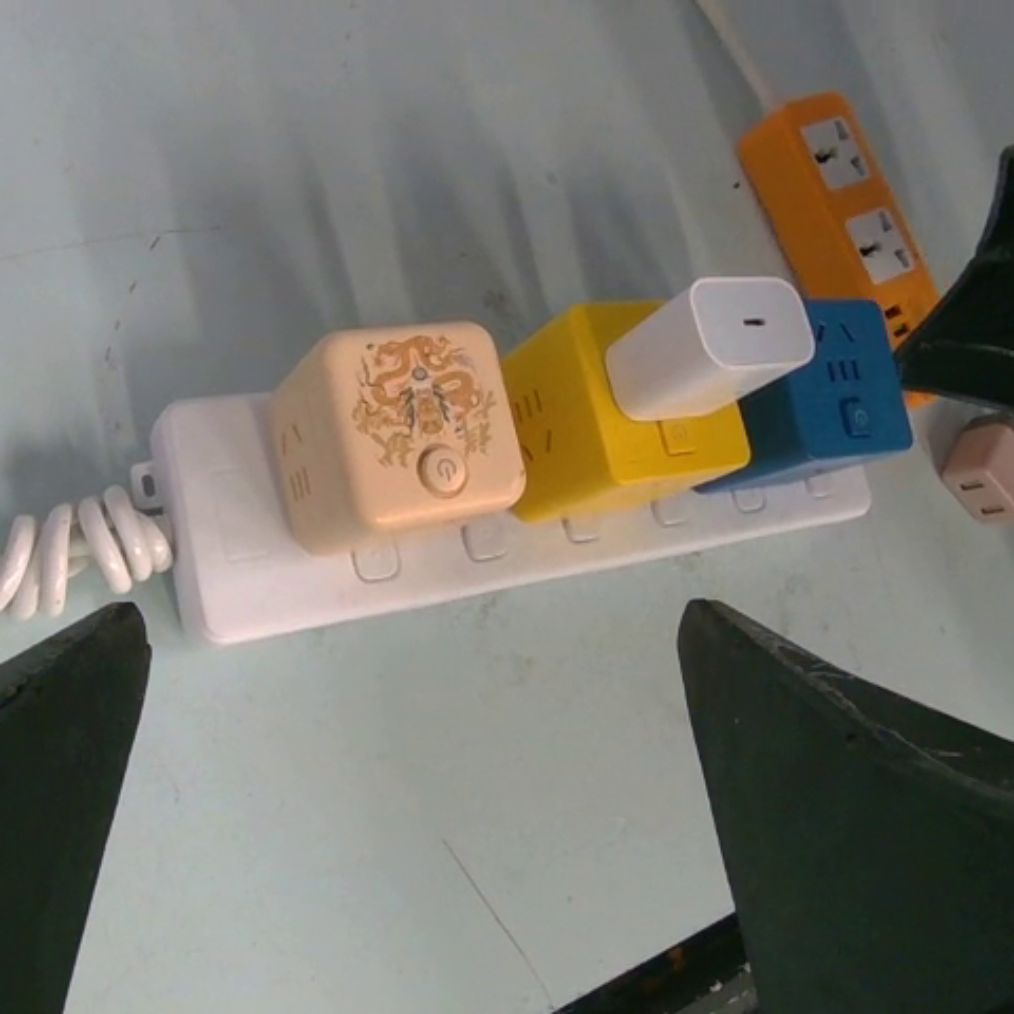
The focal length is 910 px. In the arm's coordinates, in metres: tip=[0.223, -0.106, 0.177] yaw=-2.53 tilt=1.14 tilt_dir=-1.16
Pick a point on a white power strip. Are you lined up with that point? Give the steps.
White power strip: pixel (260, 590)
Where the gripper would land, going straight down: (217, 666)
Offset right in the image ≈ 0.007 m
Offset up in the image ≈ 0.022 m
Image right, in the arm's axes = (cos(yaw), sin(yaw)) = (cos(-2.53), sin(-2.53)) = (-0.819, -0.574)
Image up, in the arm's axes = (-sin(yaw), cos(yaw)) = (0.574, -0.819)
Move = offset right × image right + offset up × image up = 0.007 × (-0.819, -0.574) + 0.022 × (0.574, -0.819) = (0.007, -0.022) m
Target = tip + move = (0.223, -0.106) + (0.007, -0.022) = (0.230, -0.128) m
Distance to move = √(0.007² + (-0.022)²) = 0.023 m
Lined up (within 0.02 m)? 0.023 ≥ 0.02, so no
